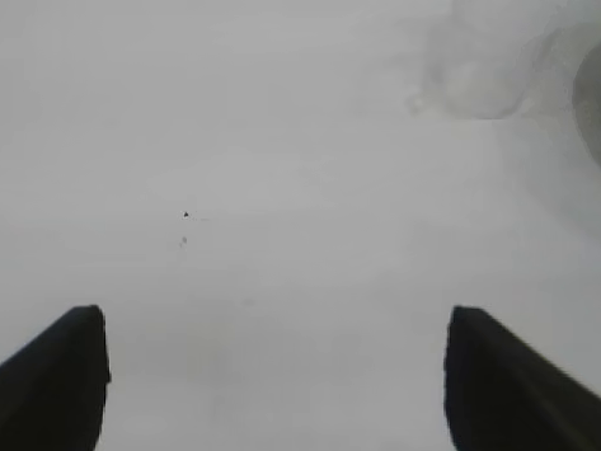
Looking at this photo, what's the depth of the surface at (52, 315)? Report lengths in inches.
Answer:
It's 14.9 inches away.
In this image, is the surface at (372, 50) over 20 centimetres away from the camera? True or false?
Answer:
true
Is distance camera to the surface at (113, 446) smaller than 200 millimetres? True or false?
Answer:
false
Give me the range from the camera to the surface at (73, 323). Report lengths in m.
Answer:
Close to 0.109 metres.
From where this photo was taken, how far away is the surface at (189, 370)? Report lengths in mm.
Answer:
Maybe 358 millimetres.
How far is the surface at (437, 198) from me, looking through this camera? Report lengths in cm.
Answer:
Its depth is about 41.3 centimetres.
